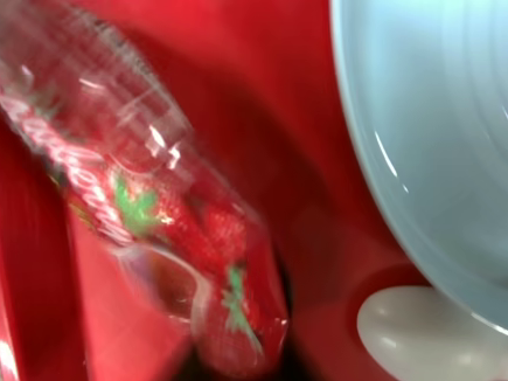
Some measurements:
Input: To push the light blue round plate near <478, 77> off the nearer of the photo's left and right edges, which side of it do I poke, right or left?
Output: left
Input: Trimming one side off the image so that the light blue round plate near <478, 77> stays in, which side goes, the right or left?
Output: left
